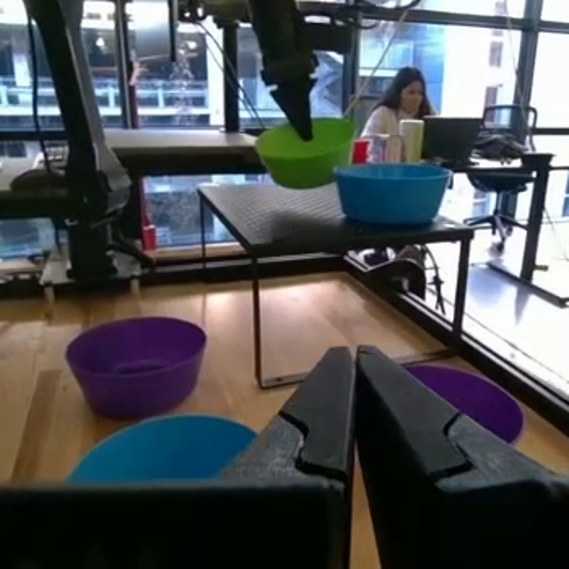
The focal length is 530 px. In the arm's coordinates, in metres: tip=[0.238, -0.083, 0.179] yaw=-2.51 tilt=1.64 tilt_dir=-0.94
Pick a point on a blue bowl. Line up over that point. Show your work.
Blue bowl: at (389, 194)
Spot straight below the gripper: below the picture
Gap right in the picture: about 0.067 m
Gap up in the picture: about 0.392 m
Picture right, in the arm's axes = (cos(yaw), sin(yaw)) = (cos(-2.51), sin(-2.51)) = (-0.807, -0.590)
Picture up, in the arm's axes = (-sin(yaw), cos(yaw)) = (0.590, -0.807)
Move = gap right * picture right + gap up * picture up = 0.067 * (-0.807, -0.590) + 0.392 * (0.590, -0.807) = (0.177, -0.356) m
New position = tip + move = (0.238, -0.083) + (0.177, -0.356) = (0.415, -0.439) m
Distance to move = sqrt(0.177^2 + (-0.356)^2) = 0.398 m
Lined up already (within 0.02 m)? 0.398 >= 0.02, so no
